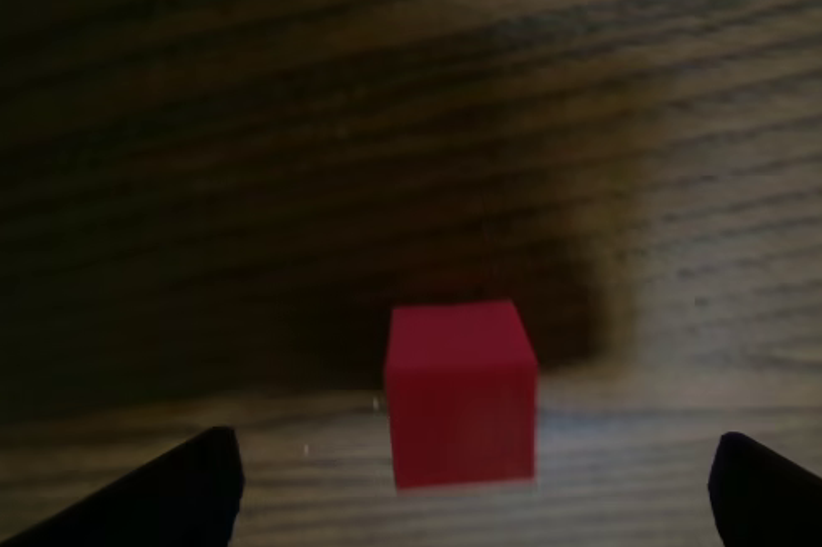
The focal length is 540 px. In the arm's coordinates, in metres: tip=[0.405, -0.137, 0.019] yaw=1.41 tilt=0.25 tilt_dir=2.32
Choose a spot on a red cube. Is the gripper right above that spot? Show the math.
Red cube: at (459, 370)
Where the gripper would land: (469, 462)
Offset right in the picture ≈ -0.002 m
Offset up in the picture ≈ 0.018 m
Picture right, in the arm's axes = (cos(yaw), sin(yaw)) = (cos(1.41), sin(1.41)) = (0.160, 0.987)
Picture up, in the arm's axes = (-sin(yaw), cos(yaw)) = (-0.987, 0.160)
Move = offset right × picture right + offset up × picture up = -0.002 × (0.160, 0.987) + 0.018 × (-0.987, 0.160) = (-0.018, 0.001) m
Goal = tip + move = (0.405, -0.137) + (-0.018, 0.001) = (0.387, -0.136) m
Length of the move = √((-0.018)² + 0.001²) = 0.018 m
Lined up (within 0.02 m)? 0.018 < 0.02, so yes
